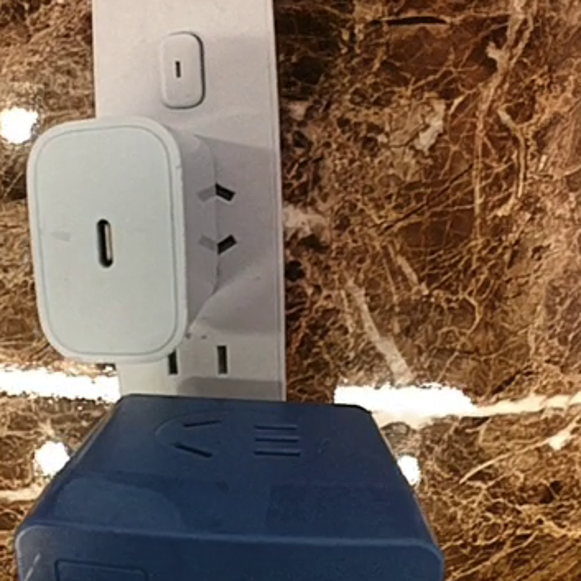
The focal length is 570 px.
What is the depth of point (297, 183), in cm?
15.2
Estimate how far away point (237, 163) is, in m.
0.13
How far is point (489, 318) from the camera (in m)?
0.16
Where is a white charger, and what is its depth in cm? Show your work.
Position in the image: (120, 188)
Edges: (119, 117), (127, 362)
Size in pixels = √((127 - 119)² + (362 - 117)²) = 245 px
True size ≈ 4.2 cm
Depth = focal length · true size / size in pixels = 570 · 4.2 / 245 = 9.8 cm
